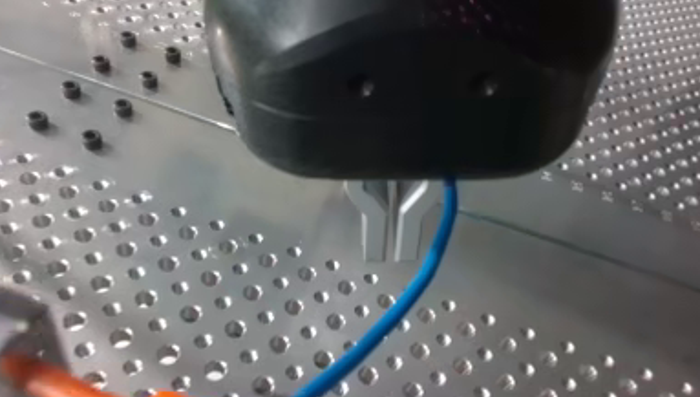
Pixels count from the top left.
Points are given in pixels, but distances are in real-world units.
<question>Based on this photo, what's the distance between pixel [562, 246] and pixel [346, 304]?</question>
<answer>Roughly 13.7 cm.</answer>
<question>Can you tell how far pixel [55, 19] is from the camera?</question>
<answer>Roughly 35.5 cm.</answer>
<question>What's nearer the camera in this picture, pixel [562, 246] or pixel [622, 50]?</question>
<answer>Pixel [562, 246].</answer>
